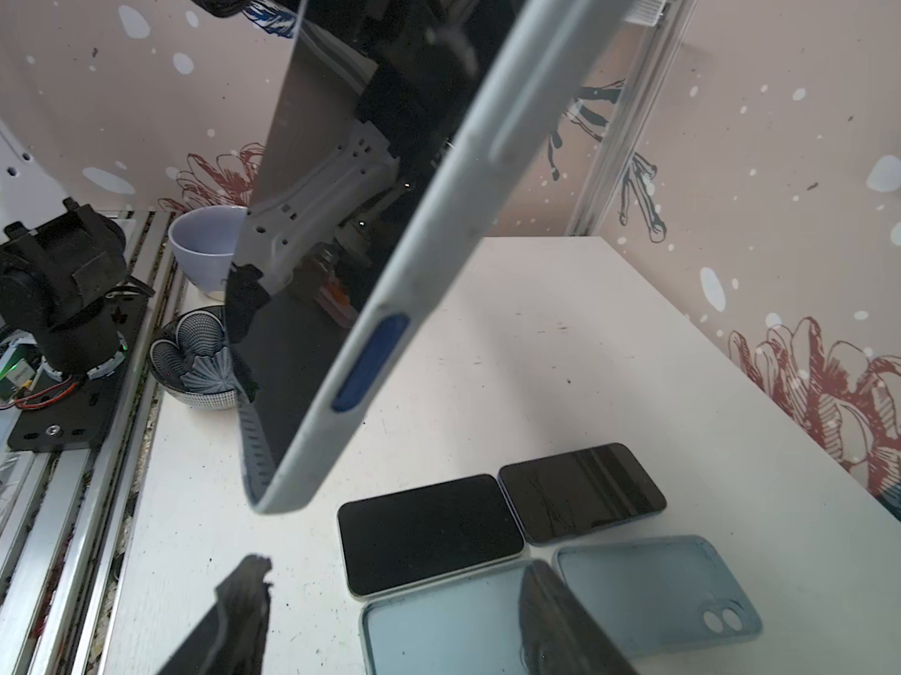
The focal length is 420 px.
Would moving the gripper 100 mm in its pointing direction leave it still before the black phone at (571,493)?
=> Yes
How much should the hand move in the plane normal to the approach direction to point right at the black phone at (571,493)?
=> Right by 0.164 m, down by 0.206 m
